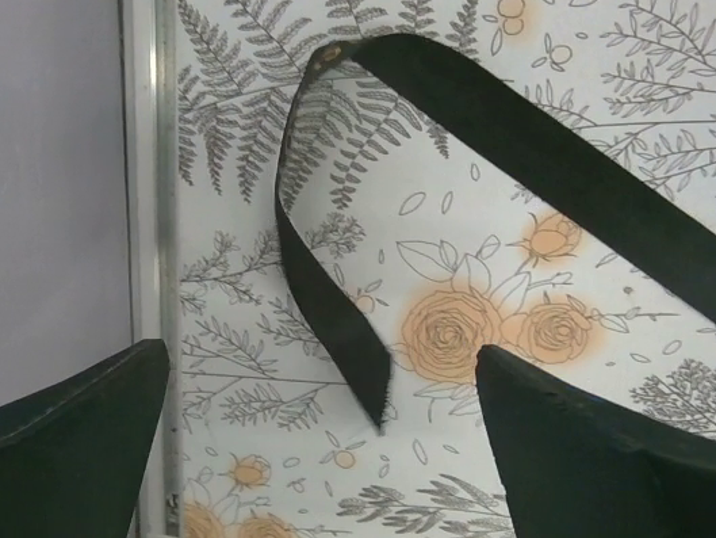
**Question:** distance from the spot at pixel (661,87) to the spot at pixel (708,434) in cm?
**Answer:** 14 cm

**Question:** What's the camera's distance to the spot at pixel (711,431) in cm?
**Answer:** 22 cm

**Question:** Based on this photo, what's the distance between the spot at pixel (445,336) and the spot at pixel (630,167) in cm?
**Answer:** 9 cm

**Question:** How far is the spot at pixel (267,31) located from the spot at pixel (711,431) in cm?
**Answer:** 24 cm

